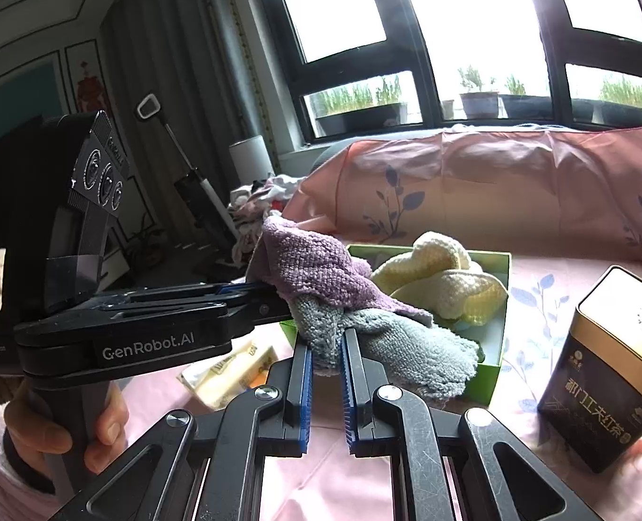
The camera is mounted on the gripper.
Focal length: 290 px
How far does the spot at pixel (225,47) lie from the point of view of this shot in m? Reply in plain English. About 1.072m.
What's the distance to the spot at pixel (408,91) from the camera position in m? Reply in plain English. 1.092m from the camera.
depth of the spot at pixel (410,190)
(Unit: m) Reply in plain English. Roughly 0.593m from the viewpoint.
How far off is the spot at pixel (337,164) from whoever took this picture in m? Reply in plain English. It's 0.697m away.
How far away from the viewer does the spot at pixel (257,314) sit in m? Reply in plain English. The depth is 0.126m.
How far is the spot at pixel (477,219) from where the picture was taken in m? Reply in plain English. It's roughly 0.519m from the lens.
